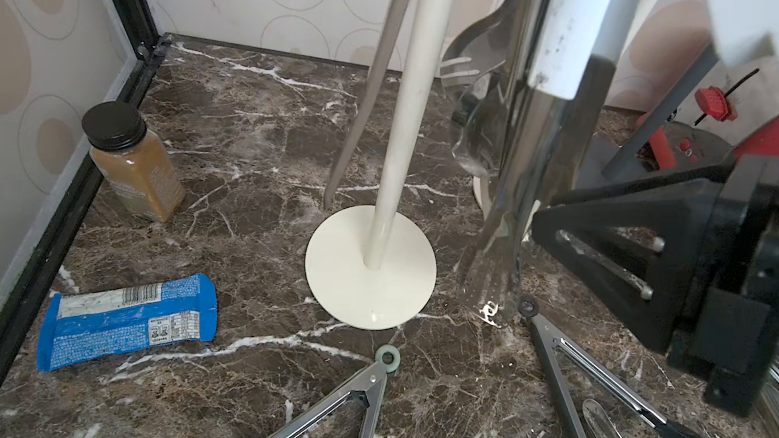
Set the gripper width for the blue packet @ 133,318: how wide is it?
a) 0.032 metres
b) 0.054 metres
b
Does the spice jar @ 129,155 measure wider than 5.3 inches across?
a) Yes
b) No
b
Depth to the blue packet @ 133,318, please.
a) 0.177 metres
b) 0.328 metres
b
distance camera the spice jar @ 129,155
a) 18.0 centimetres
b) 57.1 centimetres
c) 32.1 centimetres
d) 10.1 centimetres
c
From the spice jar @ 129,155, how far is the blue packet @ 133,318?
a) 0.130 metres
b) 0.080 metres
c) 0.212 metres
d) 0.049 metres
a
